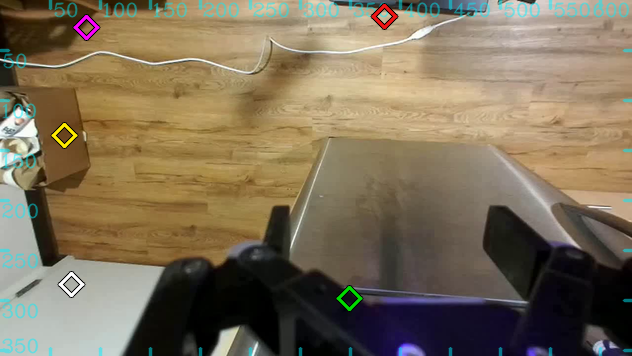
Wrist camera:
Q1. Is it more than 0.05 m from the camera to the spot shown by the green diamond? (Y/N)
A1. Y.

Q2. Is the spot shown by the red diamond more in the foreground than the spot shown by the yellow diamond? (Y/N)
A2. Y.

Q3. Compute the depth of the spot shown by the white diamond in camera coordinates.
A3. 1.72 m.

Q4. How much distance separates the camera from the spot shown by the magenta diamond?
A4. 1.50 m.

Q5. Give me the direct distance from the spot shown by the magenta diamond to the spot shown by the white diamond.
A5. 1.16 m.

